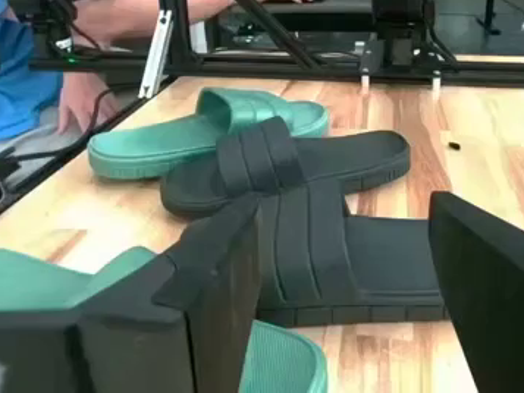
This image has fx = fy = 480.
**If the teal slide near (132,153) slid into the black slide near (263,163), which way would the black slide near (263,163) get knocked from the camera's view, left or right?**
right

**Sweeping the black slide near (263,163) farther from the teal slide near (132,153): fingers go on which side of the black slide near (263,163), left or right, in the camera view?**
left

